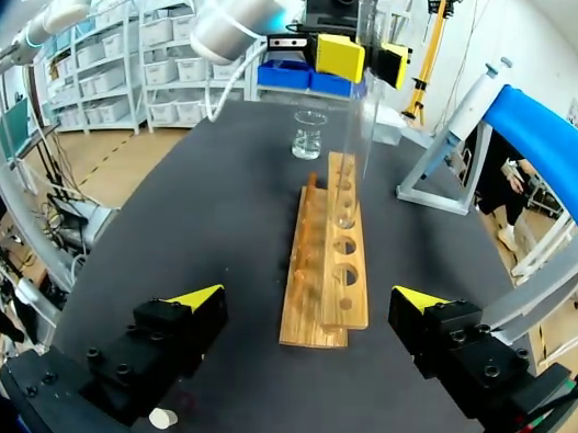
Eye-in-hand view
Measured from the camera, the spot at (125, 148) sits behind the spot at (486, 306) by 165.4 centimetres.
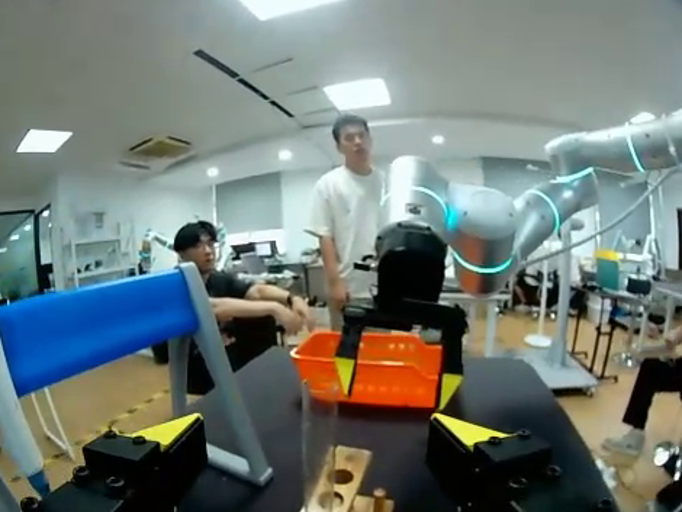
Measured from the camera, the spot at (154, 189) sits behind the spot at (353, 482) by 450.5 centimetres.
